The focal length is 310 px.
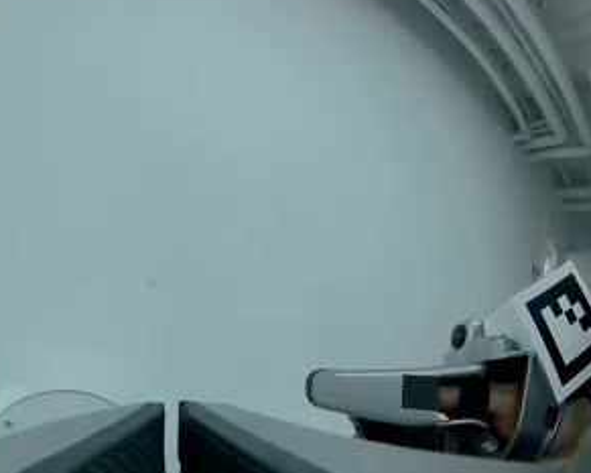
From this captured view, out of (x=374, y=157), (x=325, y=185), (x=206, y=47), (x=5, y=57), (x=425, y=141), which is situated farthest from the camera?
(x=425, y=141)

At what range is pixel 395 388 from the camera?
0.159 meters

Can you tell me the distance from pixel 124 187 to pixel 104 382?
0.540 meters

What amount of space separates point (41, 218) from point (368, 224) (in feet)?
3.498

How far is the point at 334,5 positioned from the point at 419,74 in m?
0.526

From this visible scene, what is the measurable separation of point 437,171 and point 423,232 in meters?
0.310

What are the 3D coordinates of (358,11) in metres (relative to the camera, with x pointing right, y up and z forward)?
(0.342, 0.975, 1.274)

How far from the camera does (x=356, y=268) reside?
3.749 ft

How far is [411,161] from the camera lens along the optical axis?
135.7 centimetres

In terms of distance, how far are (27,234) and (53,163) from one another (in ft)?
0.656

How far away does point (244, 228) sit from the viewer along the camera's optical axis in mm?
899

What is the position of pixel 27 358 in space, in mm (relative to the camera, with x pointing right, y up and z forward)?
(-651, -319, 535)

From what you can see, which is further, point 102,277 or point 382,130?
point 382,130

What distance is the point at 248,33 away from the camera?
94.9cm

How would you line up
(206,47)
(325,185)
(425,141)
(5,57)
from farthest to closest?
(425,141), (325,185), (206,47), (5,57)

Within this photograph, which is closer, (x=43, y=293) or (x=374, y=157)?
(x=43, y=293)

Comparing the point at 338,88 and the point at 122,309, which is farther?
the point at 338,88

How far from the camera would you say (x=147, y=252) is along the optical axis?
73.3 cm

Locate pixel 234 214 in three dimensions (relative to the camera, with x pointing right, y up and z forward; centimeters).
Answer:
(-17.1, 6.6, 88.2)

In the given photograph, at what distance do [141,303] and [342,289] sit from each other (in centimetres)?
67.6

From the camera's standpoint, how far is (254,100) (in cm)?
94.2

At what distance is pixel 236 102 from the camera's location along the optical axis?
905 millimetres

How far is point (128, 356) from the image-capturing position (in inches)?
27.21
